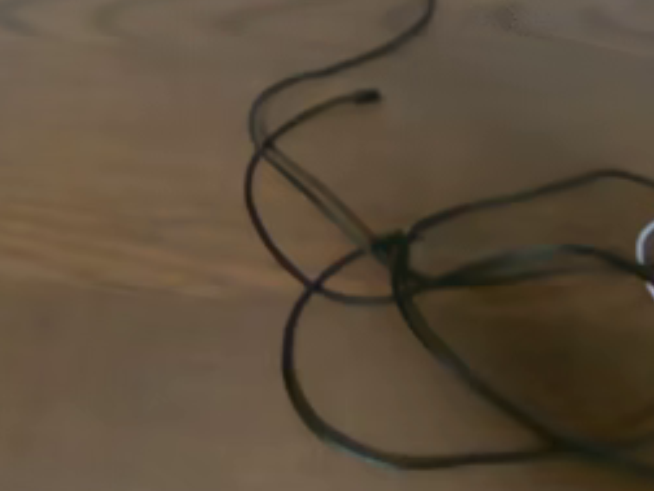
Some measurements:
From this vantage point, how far off is point (616, 203)? I need it in m.
0.593
For the log: distance between point (151, 365) and point (393, 177)? I need it in m.
0.212
Estimate the camera's range to point (323, 375). I need it in m.
0.531
how far away is point (125, 219) from point (323, 375)
I need it in m.
0.178
How far is point (616, 203) located from point (585, 300)? I need it in m.
0.082
From where this photo was taken, how far away is point (406, 232)? I need it in m.
0.580
please estimate depth for point (393, 177)
I need it in m.
0.604
